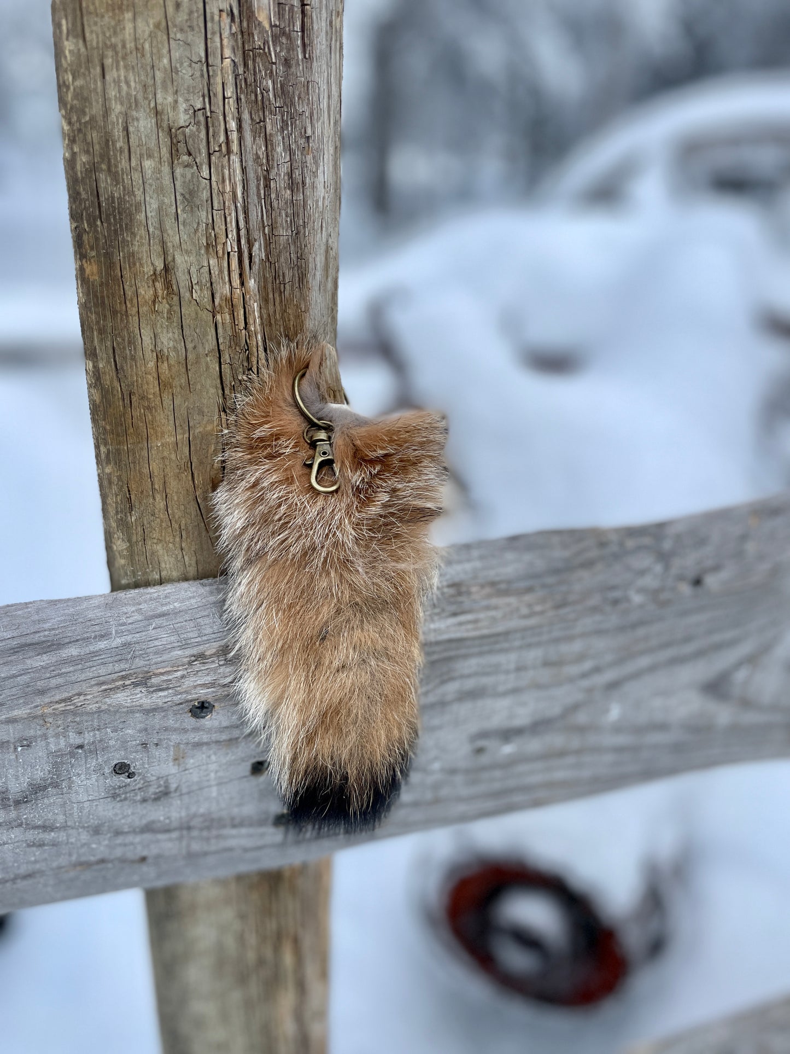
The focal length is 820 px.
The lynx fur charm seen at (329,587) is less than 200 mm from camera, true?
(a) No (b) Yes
a
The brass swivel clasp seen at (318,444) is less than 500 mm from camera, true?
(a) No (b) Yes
b
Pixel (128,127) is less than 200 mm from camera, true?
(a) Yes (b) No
b
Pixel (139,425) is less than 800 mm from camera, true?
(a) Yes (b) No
a
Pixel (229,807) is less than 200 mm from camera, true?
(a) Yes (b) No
b
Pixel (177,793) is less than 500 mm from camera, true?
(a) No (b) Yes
b
